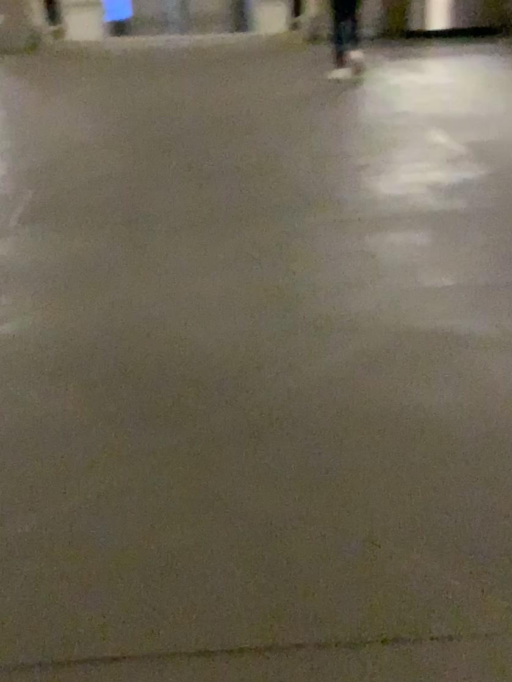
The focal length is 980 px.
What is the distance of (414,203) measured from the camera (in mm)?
4963

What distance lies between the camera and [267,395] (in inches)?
117

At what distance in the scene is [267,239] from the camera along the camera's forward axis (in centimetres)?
444

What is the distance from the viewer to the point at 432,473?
253cm

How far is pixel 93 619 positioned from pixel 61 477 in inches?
23.6

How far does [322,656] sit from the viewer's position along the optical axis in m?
1.92

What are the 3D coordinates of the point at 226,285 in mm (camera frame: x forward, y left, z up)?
(3889, 118, 220)

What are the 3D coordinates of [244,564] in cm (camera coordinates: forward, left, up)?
(219, 3, -50)

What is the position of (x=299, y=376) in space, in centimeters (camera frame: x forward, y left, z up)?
(308, -14, -11)

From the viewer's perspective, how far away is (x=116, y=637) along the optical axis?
197cm

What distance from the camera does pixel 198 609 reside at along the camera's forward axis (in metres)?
2.05

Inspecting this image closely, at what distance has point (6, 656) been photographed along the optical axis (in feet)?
6.30

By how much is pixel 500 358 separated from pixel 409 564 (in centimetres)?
118

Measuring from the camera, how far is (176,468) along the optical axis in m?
2.59
